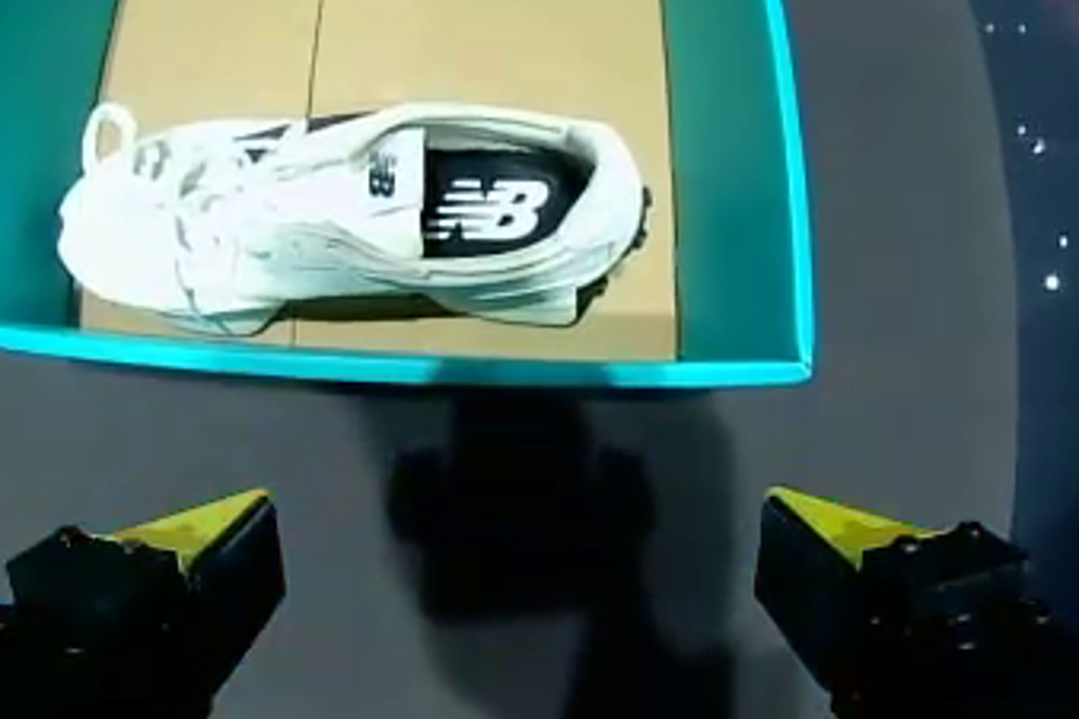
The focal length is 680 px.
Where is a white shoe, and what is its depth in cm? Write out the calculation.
Location: (351, 211)
Endpoints: (354, 116), (354, 300)
Size in pixels = 300 - 116 = 184 px
Actual size ≈ 7.5 cm
Depth = focal length · actual size / size in pixels = 680 · 7.5 / 184 = 27.7 cm
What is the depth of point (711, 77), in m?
0.318
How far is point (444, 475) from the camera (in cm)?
34.8
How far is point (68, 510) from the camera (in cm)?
32.3
